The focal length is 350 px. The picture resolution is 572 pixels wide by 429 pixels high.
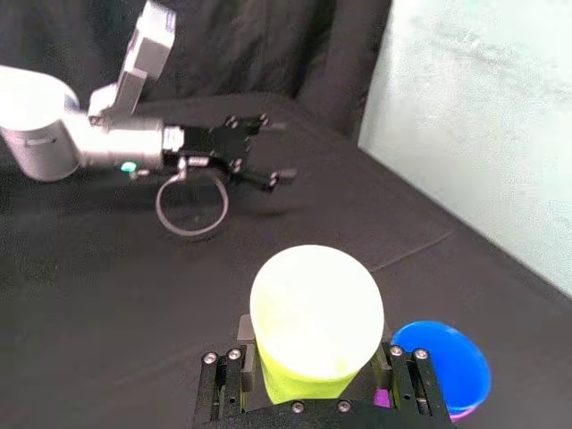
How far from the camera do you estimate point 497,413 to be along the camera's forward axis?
0.307 metres

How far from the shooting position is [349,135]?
36.96 inches

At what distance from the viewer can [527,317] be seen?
39.5 centimetres

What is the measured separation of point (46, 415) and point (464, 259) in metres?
0.470

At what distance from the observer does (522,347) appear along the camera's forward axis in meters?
0.364

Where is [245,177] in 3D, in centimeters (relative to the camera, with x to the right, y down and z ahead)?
(-5.0, -4.8, 39.7)

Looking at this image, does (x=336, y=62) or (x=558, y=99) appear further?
(x=336, y=62)

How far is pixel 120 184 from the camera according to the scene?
0.512 m

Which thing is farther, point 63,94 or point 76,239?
point 76,239

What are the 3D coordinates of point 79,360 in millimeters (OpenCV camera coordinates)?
(-183, 123, 305)

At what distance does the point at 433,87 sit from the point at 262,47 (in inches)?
16.13

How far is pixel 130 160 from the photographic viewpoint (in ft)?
1.234

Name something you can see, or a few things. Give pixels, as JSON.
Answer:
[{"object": "blue plastic cup", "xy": [441, 367]}, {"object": "purple plastic cup", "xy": [381, 397]}]

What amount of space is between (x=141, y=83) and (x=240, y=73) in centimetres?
56.2

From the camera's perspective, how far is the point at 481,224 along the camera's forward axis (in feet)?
2.618

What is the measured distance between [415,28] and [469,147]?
1.036ft

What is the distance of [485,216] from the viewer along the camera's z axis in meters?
0.784

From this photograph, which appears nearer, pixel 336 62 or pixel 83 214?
pixel 83 214
